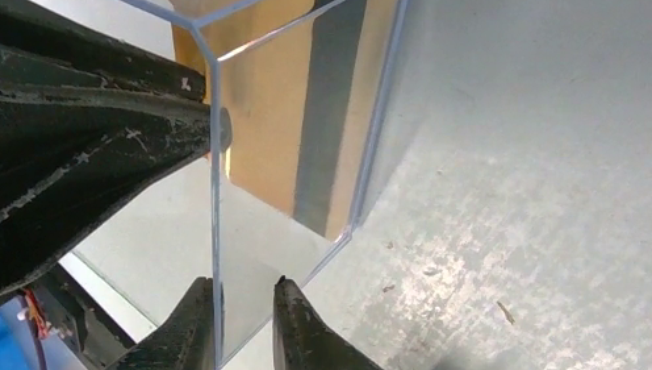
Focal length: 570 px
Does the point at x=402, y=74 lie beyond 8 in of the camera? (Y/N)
N.

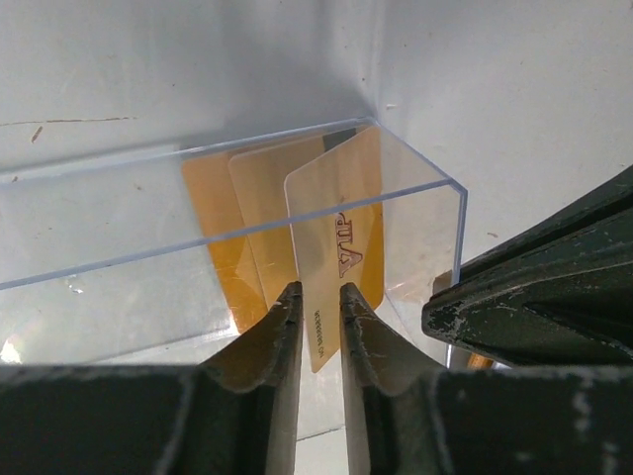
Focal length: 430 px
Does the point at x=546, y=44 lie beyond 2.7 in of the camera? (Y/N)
Y.

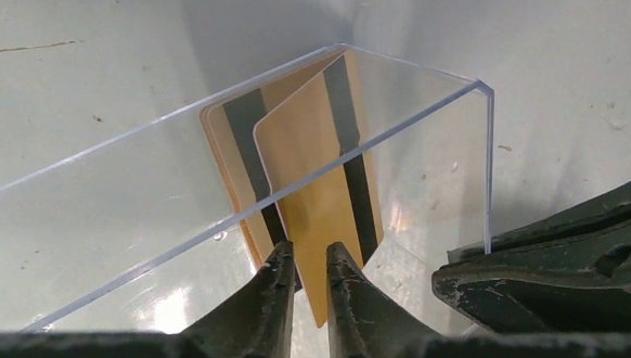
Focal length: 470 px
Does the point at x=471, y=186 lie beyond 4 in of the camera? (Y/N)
Y.

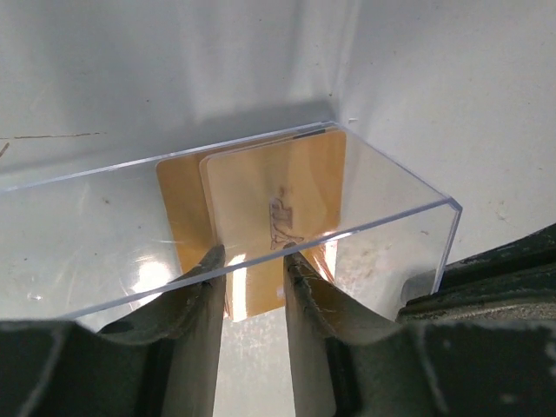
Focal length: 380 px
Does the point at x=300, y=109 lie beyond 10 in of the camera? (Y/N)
N.

